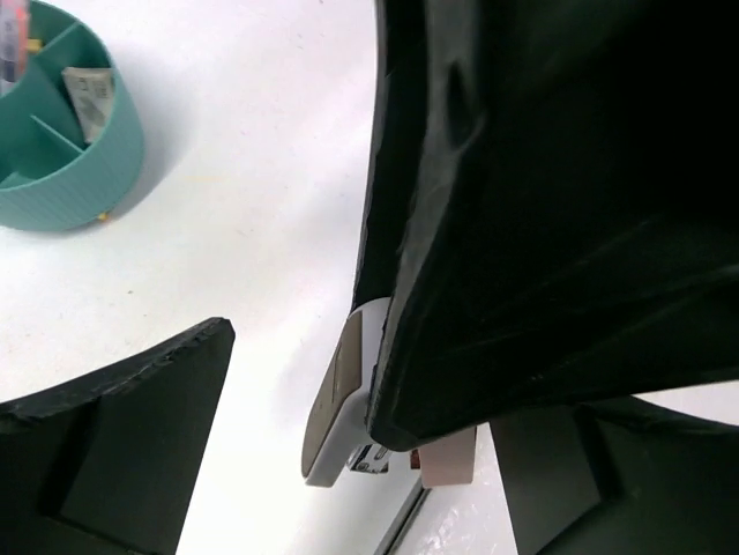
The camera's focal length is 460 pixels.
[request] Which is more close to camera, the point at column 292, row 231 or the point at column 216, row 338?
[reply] point at column 216, row 338
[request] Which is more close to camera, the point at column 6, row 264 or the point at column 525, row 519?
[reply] point at column 525, row 519
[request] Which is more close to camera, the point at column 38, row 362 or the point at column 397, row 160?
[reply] point at column 397, row 160
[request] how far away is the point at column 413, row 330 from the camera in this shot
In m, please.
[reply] 0.070
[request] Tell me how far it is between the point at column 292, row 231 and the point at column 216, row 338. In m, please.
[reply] 0.272
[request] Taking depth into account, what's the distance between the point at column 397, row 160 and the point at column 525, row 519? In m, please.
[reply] 0.085
